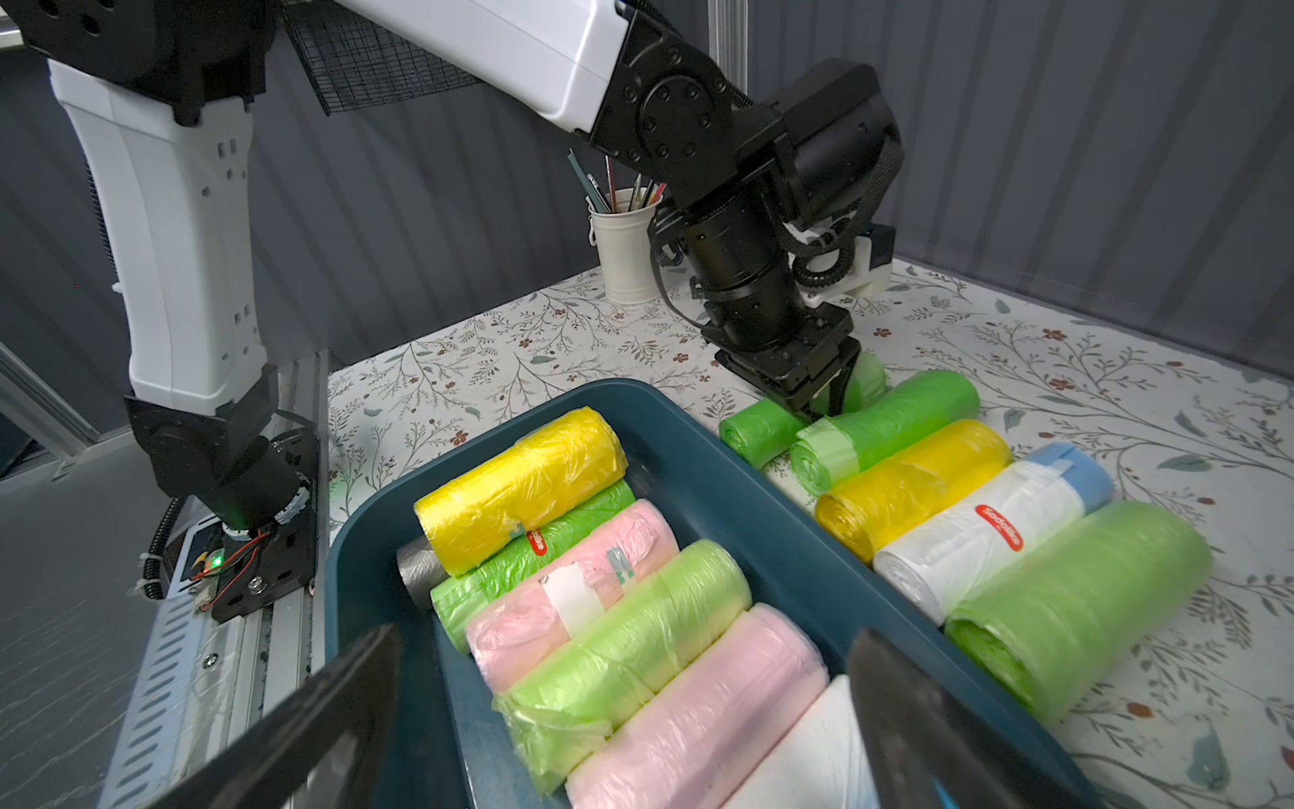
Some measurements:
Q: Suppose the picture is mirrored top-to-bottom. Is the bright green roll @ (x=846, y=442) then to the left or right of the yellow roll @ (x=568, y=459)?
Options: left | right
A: right
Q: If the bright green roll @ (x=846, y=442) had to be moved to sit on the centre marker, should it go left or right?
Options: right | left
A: left
